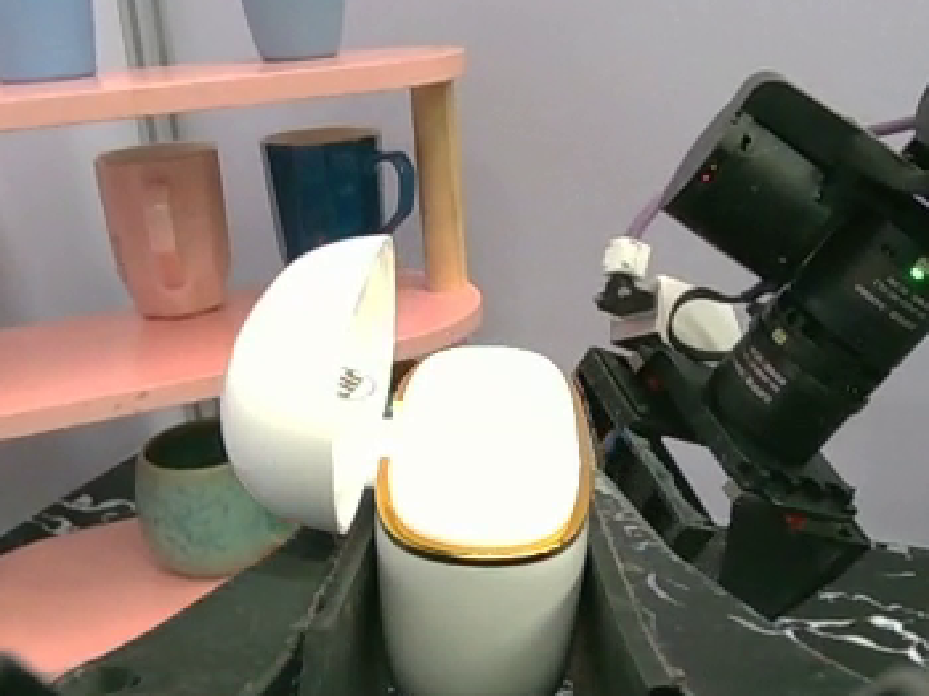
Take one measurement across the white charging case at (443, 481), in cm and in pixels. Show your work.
Real size ~ 5.6 cm
Edges: (285, 272), (567, 645)
Size in pixels = sqrt((567 - 285)**2 + (645 - 272)**2) = 468 px
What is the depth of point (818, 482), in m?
0.424
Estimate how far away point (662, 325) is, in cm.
47.5
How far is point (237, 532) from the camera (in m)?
0.691
